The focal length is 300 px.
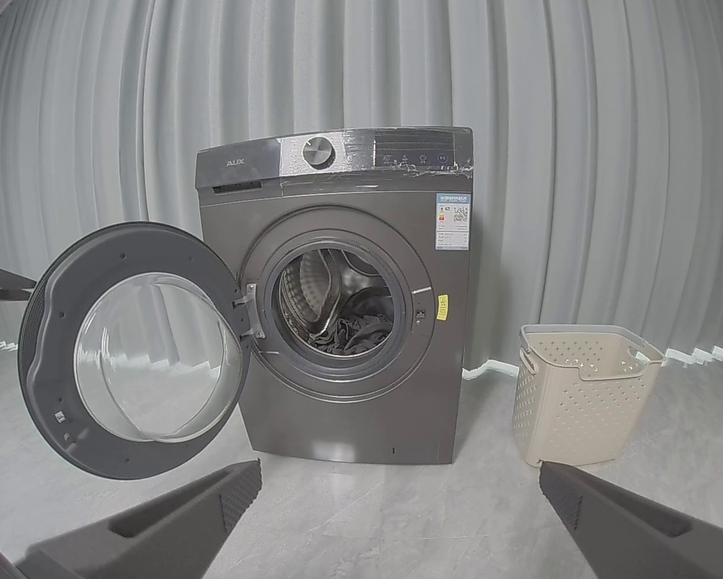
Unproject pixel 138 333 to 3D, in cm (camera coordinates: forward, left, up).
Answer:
(139.3, 118.2, -21.3)

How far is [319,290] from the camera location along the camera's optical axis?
3.186 ft

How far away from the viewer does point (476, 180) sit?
1025 millimetres

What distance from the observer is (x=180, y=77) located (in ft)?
3.327

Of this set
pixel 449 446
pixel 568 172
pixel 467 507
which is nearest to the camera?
pixel 467 507

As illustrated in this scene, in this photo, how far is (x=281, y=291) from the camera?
71.6cm

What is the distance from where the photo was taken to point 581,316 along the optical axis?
1108mm

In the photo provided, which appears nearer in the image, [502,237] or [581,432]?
[581,432]

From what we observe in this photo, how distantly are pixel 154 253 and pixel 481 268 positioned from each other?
3.360 ft

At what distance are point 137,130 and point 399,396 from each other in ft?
4.882

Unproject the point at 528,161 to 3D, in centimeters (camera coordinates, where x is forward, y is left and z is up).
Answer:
(99.6, -62.0, 49.5)

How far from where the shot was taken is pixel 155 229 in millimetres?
499

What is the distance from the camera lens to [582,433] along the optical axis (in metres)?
0.618

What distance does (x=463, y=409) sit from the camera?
0.991 meters

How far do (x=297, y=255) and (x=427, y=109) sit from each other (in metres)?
0.737

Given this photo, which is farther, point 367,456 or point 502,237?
point 502,237

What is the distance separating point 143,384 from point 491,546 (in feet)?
5.017

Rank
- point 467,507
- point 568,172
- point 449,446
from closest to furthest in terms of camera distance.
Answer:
point 467,507 < point 449,446 < point 568,172

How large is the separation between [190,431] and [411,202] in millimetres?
648

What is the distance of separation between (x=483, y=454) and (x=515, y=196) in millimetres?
930

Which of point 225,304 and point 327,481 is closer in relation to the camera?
point 225,304

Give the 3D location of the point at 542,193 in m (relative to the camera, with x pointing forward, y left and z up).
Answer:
(1.010, -0.681, 0.381)

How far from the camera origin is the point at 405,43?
3.032 feet
